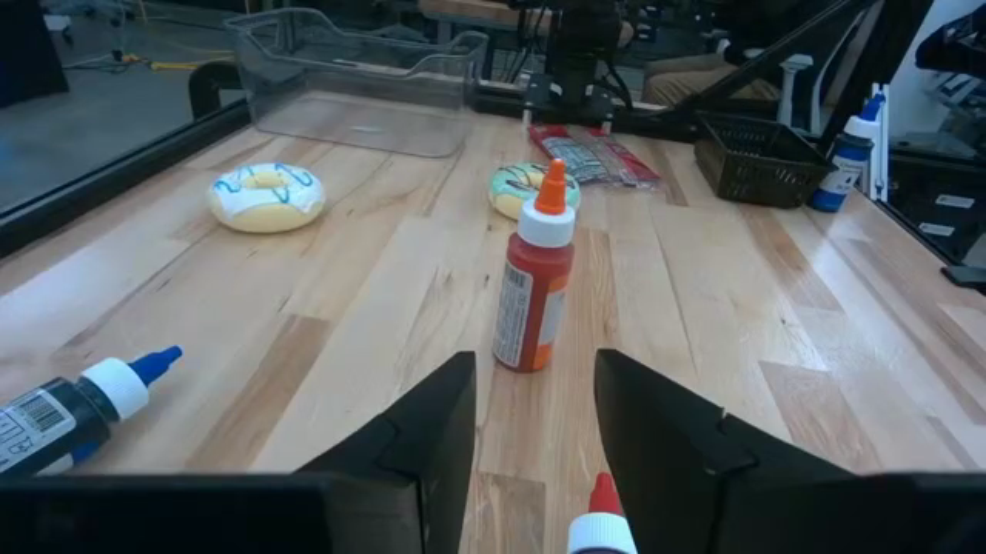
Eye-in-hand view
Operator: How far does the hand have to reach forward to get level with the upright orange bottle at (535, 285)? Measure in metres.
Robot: 0.139
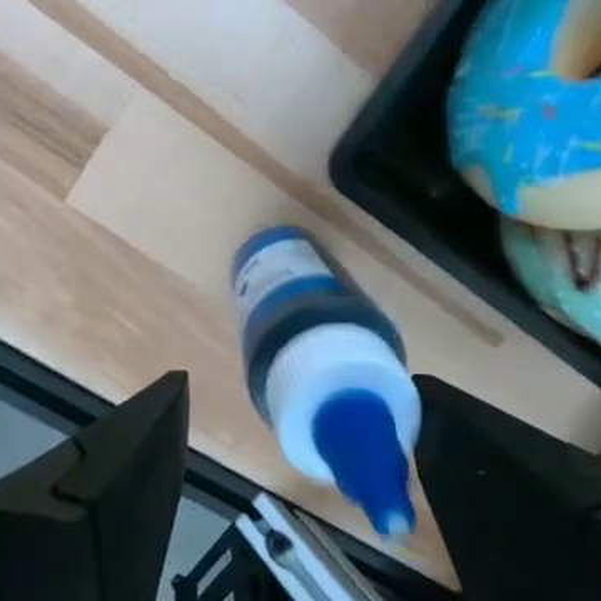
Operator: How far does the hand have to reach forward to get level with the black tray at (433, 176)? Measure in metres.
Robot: 0.081
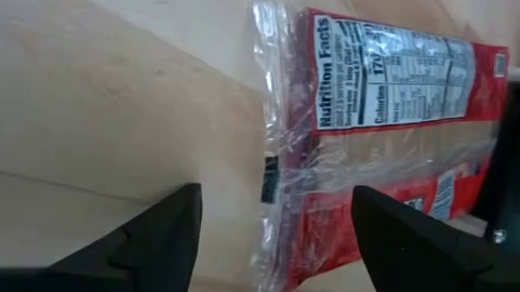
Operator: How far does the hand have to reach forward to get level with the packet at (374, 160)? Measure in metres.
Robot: 0.037
